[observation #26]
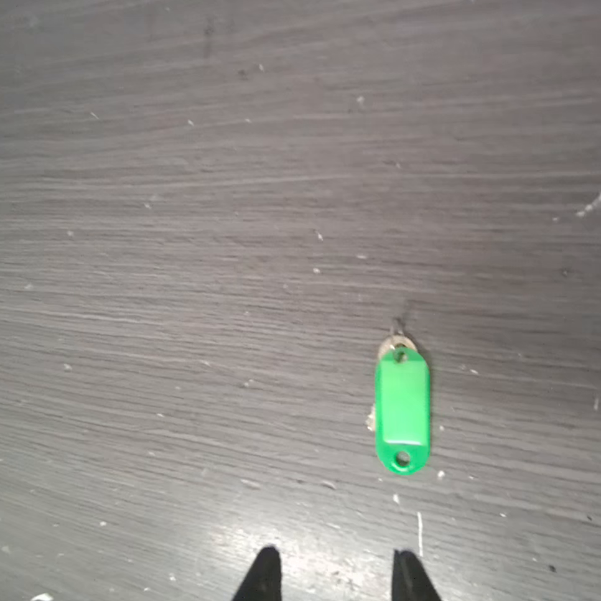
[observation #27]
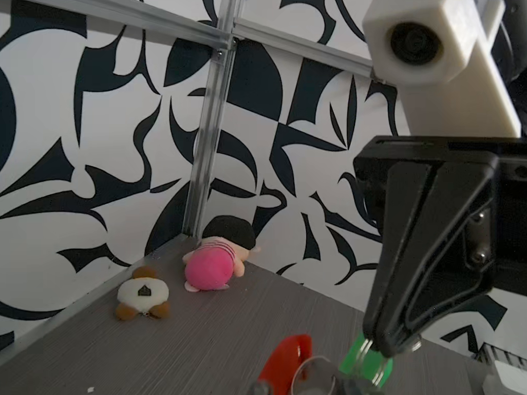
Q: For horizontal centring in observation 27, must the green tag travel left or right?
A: left
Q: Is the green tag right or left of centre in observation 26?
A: right
